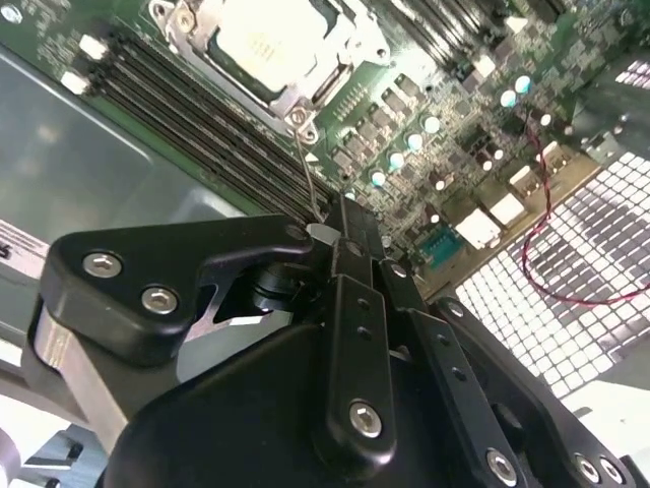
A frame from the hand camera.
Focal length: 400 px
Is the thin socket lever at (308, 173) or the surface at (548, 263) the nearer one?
It looks like the surface at (548, 263) is nearer.
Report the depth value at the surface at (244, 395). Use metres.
Close to 0.065 metres.
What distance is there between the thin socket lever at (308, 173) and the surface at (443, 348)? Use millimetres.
Straight line: 164 millimetres.
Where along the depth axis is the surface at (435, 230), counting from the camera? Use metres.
I'd estimate 0.262 metres.
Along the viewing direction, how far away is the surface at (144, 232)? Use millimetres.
I'd say 84 millimetres.
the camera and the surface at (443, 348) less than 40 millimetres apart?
nope
